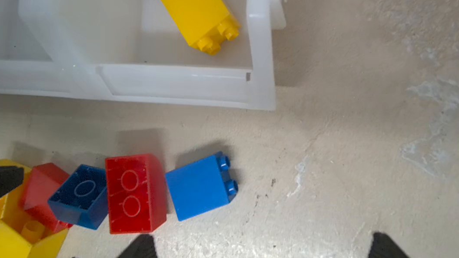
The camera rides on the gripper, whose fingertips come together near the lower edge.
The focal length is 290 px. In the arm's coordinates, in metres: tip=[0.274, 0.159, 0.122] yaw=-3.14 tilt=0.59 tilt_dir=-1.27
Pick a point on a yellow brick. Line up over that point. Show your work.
Yellow brick: pixel (19, 255)
Going straight down, the gripper lands at: (291, 182)
Gap right in the picture ≈ -0.184 m
Gap up in the picture ≈ -0.046 m
Picture right, in the arm's axes = (cos(yaw), sin(yaw)) = (cos(-3.14), sin(-3.14)) = (-1.000, -0.002)
Picture up, in the arm's axes = (-sin(yaw), cos(yaw)) = (0.002, -1.000)
Move = gap right × picture right + gap up × picture up = -0.184 × (-1.000, -0.002) + (-0.046) × (0.002, -1.000) = (0.184, 0.046) m
Goal = tip + move = (0.274, 0.159) + (0.184, 0.046) = (0.458, 0.205) m
Length of the move = √(0.184² + 0.046²) = 0.190 m
Lined up before the move (within 0.02 m)? 0.190 ≥ 0.02, so no
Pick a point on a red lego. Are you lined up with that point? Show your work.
Red lego: pixel (135, 175)
Going straight down, the gripper lands at: (291, 182)
Gap right in the picture ≈ -0.105 m
Gap up in the picture ≈ 0.005 m
Picture right, in the arm's axes = (cos(yaw), sin(yaw)) = (cos(-3.14), sin(-3.14)) = (-1.000, -0.002)
Picture up, in the arm's axes = (-sin(yaw), cos(yaw)) = (0.002, -1.000)
Move = gap right × picture right + gap up × picture up = -0.105 × (-1.000, -0.002) + 0.005 × (0.002, -1.000) = (0.105, -0.005) m
Goal = tip + move = (0.274, 0.159) + (0.105, -0.005) = (0.379, 0.154) m
Length of the move = √(0.105² + (-0.005)²) = 0.105 m
Lined up (within 0.02 m)? 0.105 ≥ 0.02, so no
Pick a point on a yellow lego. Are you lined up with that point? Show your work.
Yellow lego: pixel (207, 25)
Going straight down, the gripper lands at: (291, 182)
Gap right in the picture ≈ -0.046 m
Gap up in the picture ≈ 0.094 m
Picture right, in the arm's axes = (cos(yaw), sin(yaw)) = (cos(-3.14), sin(-3.14)) = (-1.000, -0.002)
Picture up, in the arm's axes = (-sin(yaw), cos(yaw)) = (0.002, -1.000)
Move = gap right × picture right + gap up × picture up = -0.046 × (-1.000, -0.002) + 0.094 × (0.002, -1.000) = (0.046, -0.094) m
Goal = tip + move = (0.274, 0.159) + (0.046, -0.094) = (0.320, 0.065) m
Length of the move = √(0.046² + (-0.094)²) = 0.105 m
Lined up (within 0.02 m)? 0.105 ≥ 0.02, so no
